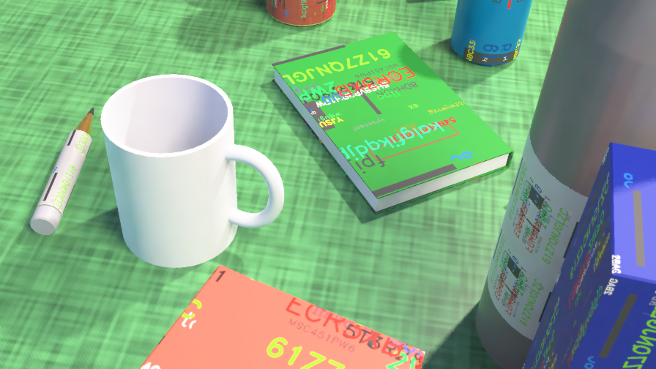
> farther from camera: the mug at (184, 186) than the marker at (63, 178)?
no
> If you stretched a string from the book at (389, 121) straight to the mug at (184, 186), how long would it be? Tell me briefly.
Approximately 202 mm.
> Compute the depth of the book at (389, 121) in camera coordinates. Tell me briefly.
625 mm, roughly.
> How far away from the viewer does the spot at pixel (558, 173) sit? Tell me briefly.
About 381 mm.
